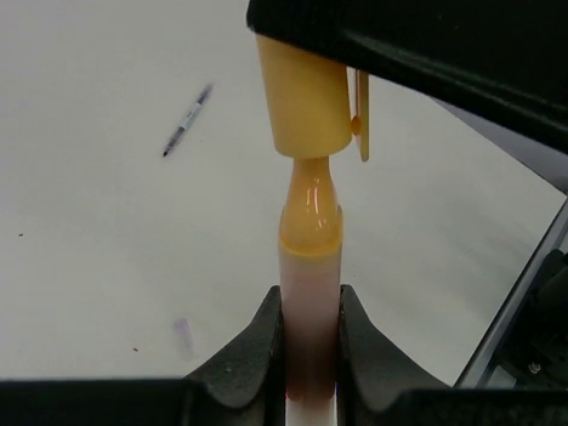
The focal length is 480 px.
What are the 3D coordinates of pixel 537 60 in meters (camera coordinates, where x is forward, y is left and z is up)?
(0.064, -0.035, 0.021)

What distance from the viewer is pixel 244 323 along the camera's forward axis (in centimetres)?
39.0

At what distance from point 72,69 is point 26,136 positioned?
11.8cm

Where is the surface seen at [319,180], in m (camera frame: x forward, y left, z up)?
(0.091, -0.007, 0.006)

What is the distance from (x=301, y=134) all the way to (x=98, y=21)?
63.1 centimetres

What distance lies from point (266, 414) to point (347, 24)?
0.06 meters

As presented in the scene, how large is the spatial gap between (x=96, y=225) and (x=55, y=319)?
93 millimetres

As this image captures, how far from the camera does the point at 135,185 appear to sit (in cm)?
45.7

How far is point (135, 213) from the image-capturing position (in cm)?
43.7

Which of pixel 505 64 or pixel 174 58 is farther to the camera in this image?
pixel 174 58

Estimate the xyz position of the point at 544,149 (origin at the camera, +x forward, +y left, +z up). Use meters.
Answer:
(0.701, -0.396, 0.096)

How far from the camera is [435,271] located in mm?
482

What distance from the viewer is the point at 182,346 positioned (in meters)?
0.36

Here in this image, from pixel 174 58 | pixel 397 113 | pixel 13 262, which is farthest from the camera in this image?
pixel 397 113

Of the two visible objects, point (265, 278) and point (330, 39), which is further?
point (265, 278)

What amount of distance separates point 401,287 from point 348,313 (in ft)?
1.18

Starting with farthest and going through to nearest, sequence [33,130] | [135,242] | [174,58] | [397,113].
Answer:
[397,113], [174,58], [33,130], [135,242]

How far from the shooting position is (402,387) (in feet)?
0.23

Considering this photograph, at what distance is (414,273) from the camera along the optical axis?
47.2cm

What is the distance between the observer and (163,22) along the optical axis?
2.160 ft

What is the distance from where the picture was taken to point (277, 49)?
0.08 metres

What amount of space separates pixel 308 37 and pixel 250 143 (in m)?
0.48

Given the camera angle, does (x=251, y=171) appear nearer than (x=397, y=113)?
Yes
